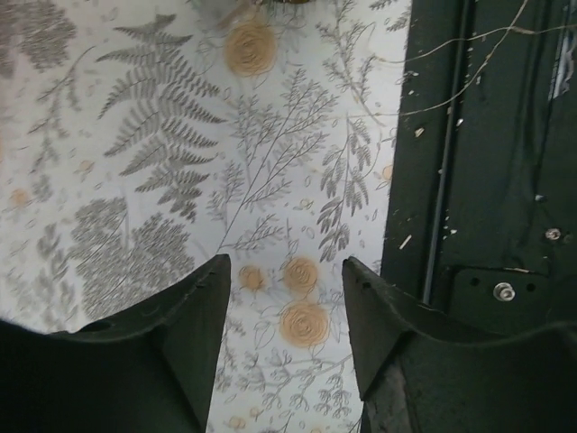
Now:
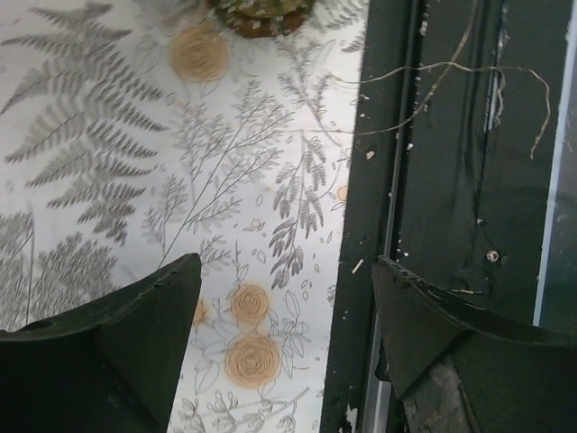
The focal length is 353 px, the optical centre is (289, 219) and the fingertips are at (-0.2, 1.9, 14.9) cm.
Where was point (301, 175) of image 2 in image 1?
[347, 156]
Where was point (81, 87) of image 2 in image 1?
[155, 90]
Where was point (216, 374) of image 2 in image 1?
[273, 334]
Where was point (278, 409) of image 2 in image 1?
[327, 367]
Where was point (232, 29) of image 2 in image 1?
[278, 22]
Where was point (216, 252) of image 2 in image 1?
[270, 228]
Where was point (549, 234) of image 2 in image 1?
out of view
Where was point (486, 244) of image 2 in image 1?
[546, 221]
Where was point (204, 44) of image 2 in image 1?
[253, 40]
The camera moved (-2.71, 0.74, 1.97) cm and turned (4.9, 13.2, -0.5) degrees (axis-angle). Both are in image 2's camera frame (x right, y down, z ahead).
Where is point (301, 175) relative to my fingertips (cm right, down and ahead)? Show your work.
Same point in image 1: (347, 156)
Lens distortion: small
Corrected for the turn = (347, 156) rotated by (-4.9, -13.2, 0.5) degrees = (265, 188)
Shift in x = 265 - 301 = -36 px
Pixels from centre = 265 - 289 = -24 px
Depth = (focal length * move right - pixels from centre * move ahead) / shift = (353 * (-2.71) - (-24) * 1.97) / (-36) = (-956.63 - (-47.28)) / (-36) = -909.35 / (-36) = 25.3 cm
Right of the camera = (x - centre x) * depth / focal length = (301 - 289) * 25.3 / 353 = 0.9 cm
Down from the camera = (y - centre y) * depth / focal length = (175 - 219) * 25.3 / 353 = -3.2 cm
Offset = (right, down, depth) - fingertips = (0.9, -3.2, 25.3) - (-0.2, 1.9, 14.9) = (1.1, -5.1, 10.4) cm
Between the fingers? no
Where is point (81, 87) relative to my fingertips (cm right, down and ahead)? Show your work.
Same point in image 1: (155, 90)
Lens distortion: small
Corrected for the turn = (155, 90) rotated by (-4.9, -13.2, 0.5) degrees = (58, 108)
Shift in x = 58 - 81 = -23 px
Pixels from centre = 58 - 289 = -231 px
Depth = (focal length * move right - pixels from centre * move ahead) / shift = (353 * (-2.71) - (-231) * 1.97) / (-23) = (-956.63 - (-455.07)) / (-23) = -501.56 / (-23) = 21.8 cm
Right of the camera ≈ -13.1 cm
Down from the camera ≈ -8.3 cm
Offset = (right, down, depth) - fingertips = (-13.1, -8.3, 21.8) - (-0.2, 1.9, 14.9) = (-12.9, -10.2, 6.9) cm
Between the fingers? no
